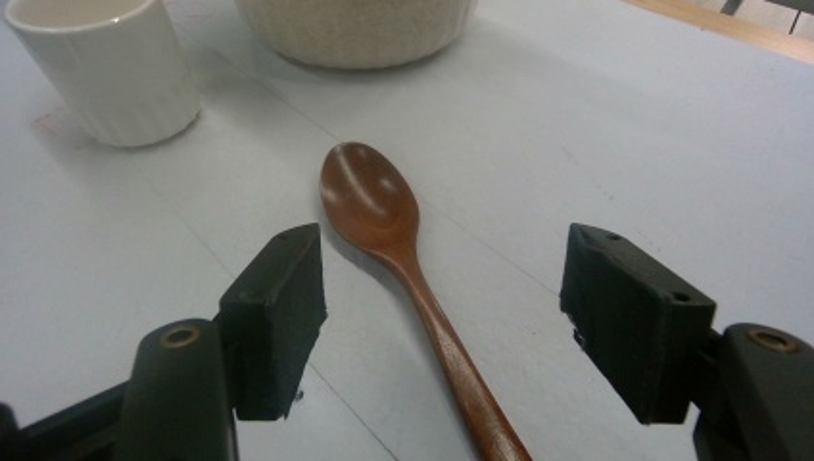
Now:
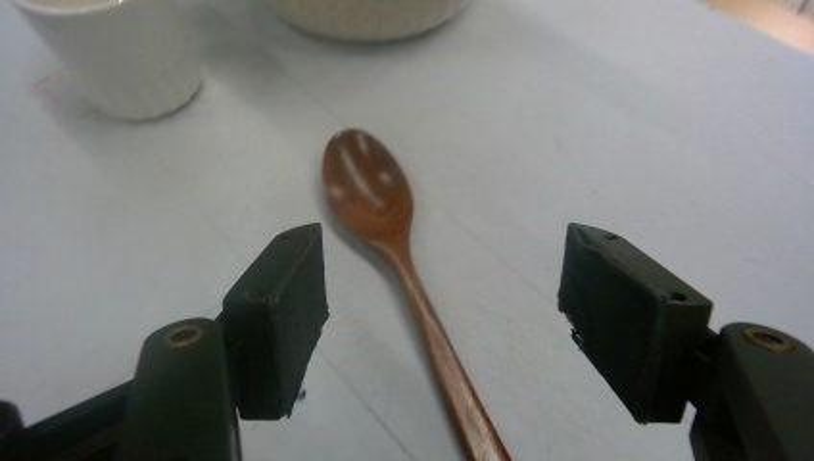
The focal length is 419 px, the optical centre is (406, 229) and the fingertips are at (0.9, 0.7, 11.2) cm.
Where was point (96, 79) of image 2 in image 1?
[92, 104]
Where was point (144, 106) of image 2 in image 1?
[141, 131]
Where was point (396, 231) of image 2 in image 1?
[401, 240]
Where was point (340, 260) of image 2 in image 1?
[342, 275]
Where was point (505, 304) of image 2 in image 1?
[527, 314]
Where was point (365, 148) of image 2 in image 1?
[365, 158]
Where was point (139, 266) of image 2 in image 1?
[124, 286]
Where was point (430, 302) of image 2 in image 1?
[442, 312]
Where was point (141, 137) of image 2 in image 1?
[136, 163]
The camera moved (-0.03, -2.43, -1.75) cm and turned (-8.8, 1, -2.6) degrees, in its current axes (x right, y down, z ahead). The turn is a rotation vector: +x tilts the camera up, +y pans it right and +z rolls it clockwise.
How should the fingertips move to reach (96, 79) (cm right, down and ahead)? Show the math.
In image 1: (92, 104)
Lens distortion: small
Without the rotation = (92, 104) rotated by (8.8, -1, 2.6) degrees = (68, 12)
Parallax in y = 12 − 79 = -67 px
Pixels from centre = 12 − 229 = -217 px
Depth = (focal length × move down − pixels from centre × move ahead) ÷ parallax = (419 × (-2.43) − (-217) × (-1.75)) ÷ (-67) = (-1018.17 − 379.75) ÷ (-67) = -1397.92 ÷ (-67) = 20.9 cm
Right of the camera ≈ -15.6 cm
Down from the camera ≈ -7.6 cm
Offset = (right, down, depth) − fingertips = (-15.6, -7.6, 20.9) − (0.9, 0.7, 11.2) = (-16.5, -8.3, 9.7) cm
Would closing now pinch that exact spot? no
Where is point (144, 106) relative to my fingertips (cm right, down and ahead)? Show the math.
In image 1: (141, 131)
Lens distortion: small
Without the rotation = (141, 131) rotated by (8.8, -1, 2.6) degrees = (123, 45)
Parallax in y = 45 − 106 = -61 px
Pixels from centre = 45 − 229 = -184 px
Depth = (focal length × move down − pixels from centre × move ahead) ÷ parallax = (419 × (-2.43) − (-184) × (-1.75)) ÷ (-61) = (-1018.17 − 322) ÷ (-61) = -1340.17 ÷ (-61) = 22.0 cm
Right of the camera = (x − centre x) × depth ÷ focal length = (144 − 406) × 22.0 ÷ 419 = -13.8 cm
Down from the camera = (y − centre y) × depth ÷ focal length = (106 − 229) × 22.0 ÷ 419 = -6.5 cm
Offset = (right, down, depth) − fingertips = (-13.8, -6.5, 22.0) − (0.9, 0.7, 11.2) = (-14.7, -7.2, 10.8) cm
Would closing now pinch that exact spot? no
